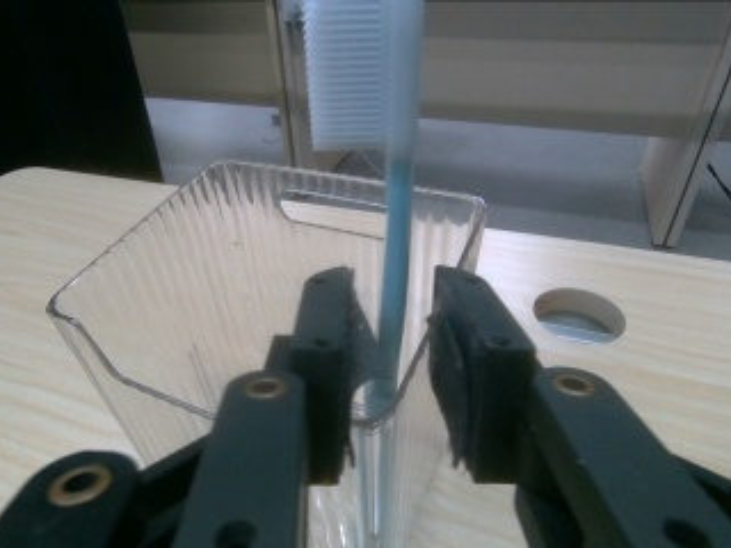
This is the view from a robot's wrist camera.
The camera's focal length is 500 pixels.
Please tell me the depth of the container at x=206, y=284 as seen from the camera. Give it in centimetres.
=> About 19.9 cm
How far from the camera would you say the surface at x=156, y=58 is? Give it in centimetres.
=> About 170.4 cm
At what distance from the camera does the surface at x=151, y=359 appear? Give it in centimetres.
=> About 18.0 cm
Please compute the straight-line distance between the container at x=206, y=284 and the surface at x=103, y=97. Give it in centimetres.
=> About 129.1 cm
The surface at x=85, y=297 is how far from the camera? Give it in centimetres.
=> About 15.0 cm
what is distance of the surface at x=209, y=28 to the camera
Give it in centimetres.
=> About 156.9 cm
